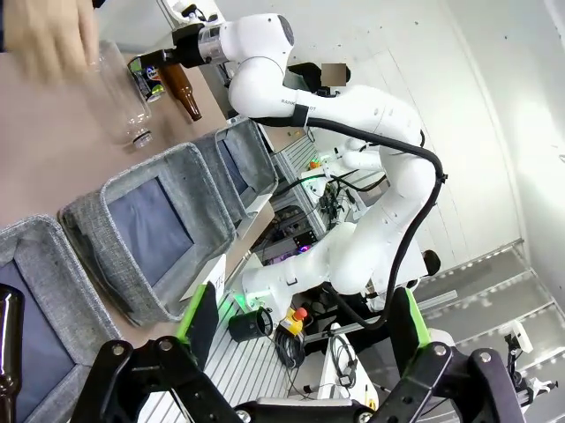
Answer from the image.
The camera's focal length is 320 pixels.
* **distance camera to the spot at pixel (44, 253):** 31.6 centimeters
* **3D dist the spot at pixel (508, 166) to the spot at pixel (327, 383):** 306.0 centimeters
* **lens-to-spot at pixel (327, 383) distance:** 102.8 centimeters
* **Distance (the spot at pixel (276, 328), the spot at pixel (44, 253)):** 86.0 centimeters
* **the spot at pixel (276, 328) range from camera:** 105.7 centimeters
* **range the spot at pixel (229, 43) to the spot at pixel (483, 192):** 336.6 centimeters
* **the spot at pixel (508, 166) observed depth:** 278.8 centimeters
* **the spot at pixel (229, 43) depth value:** 55.7 centimeters
